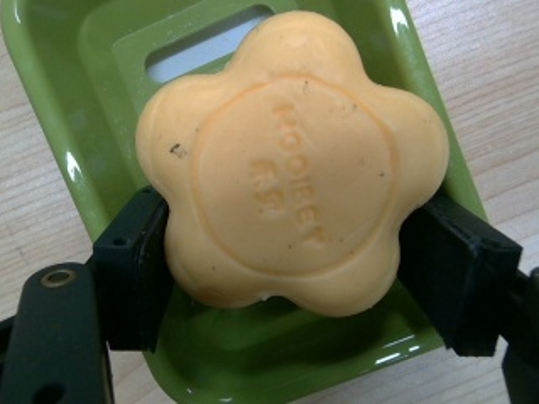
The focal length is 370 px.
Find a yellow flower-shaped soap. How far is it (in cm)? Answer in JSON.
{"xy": [294, 152], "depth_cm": 6.3}
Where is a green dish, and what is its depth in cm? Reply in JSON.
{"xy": [259, 354], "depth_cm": 11.1}
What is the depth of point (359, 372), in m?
0.092
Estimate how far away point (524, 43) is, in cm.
11.6
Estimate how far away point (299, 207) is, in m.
0.065
